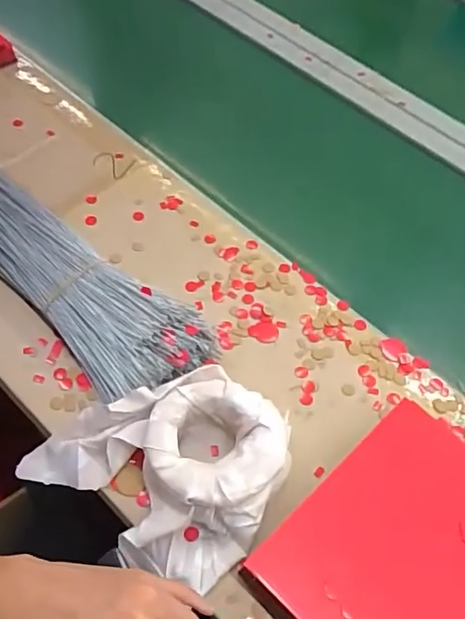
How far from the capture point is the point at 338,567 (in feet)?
1.34

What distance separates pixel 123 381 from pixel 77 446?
76 mm

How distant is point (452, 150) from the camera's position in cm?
84.1

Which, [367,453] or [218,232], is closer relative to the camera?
[367,453]

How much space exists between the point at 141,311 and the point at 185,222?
0.19 meters

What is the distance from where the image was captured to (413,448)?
46.0 centimetres

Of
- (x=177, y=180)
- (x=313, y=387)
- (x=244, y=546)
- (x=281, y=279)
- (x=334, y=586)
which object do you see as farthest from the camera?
(x=177, y=180)

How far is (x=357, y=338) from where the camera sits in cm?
60.4

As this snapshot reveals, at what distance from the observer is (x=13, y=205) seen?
0.63 meters

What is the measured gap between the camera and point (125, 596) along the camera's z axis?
317 millimetres

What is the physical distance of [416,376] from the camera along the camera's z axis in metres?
0.58

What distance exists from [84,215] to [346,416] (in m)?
0.40

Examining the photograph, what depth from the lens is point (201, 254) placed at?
0.67 m

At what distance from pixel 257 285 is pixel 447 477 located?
11.89 inches

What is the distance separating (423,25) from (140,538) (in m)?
1.13

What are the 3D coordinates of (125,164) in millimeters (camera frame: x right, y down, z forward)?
(-143, -186, 745)

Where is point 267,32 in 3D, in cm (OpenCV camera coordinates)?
(5.4, -44.0, 96.6)

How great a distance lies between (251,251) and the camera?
0.67 metres

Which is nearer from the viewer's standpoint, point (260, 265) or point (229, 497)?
point (229, 497)

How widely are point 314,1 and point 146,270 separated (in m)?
0.91

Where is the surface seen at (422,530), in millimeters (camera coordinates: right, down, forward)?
(158, 184, 431)

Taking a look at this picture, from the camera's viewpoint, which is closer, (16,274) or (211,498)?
(211,498)

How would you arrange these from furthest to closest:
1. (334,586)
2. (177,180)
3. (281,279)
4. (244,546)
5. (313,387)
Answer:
(177,180), (281,279), (313,387), (244,546), (334,586)
